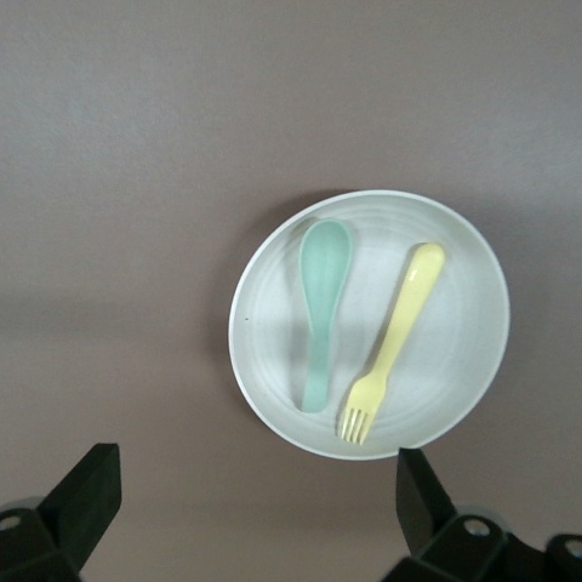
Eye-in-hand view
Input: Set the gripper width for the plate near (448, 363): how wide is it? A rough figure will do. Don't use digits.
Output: one hundred ninety-nine millimetres
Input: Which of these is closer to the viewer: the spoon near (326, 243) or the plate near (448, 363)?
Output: the spoon
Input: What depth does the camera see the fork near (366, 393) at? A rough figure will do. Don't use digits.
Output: three hundred fifty-nine millimetres
